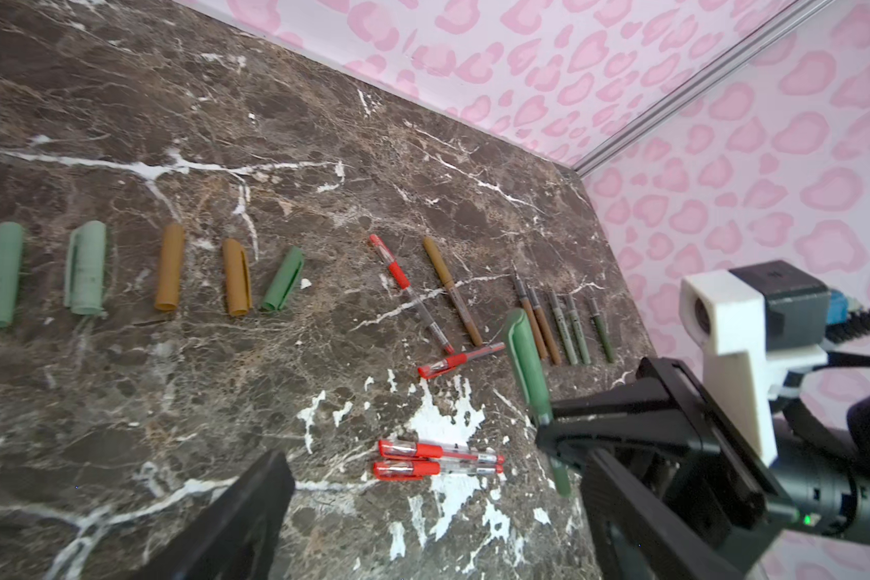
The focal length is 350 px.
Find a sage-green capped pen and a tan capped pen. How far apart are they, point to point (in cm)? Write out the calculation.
Sage-green capped pen: pixel (532, 375), depth ≈ 19.8 cm
Tan capped pen: pixel (451, 288), depth ≈ 41.6 cm
Offset across the image ≈ 5.0 cm
Depth offset = 41.6 − 19.8 = 21.8 cm
Total distance = √(offset across the image² + depth offset²) = √(5.0² + 21.8²) = 22.4 cm
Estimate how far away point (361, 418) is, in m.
0.30
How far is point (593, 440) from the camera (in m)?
0.20
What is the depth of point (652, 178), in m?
0.81
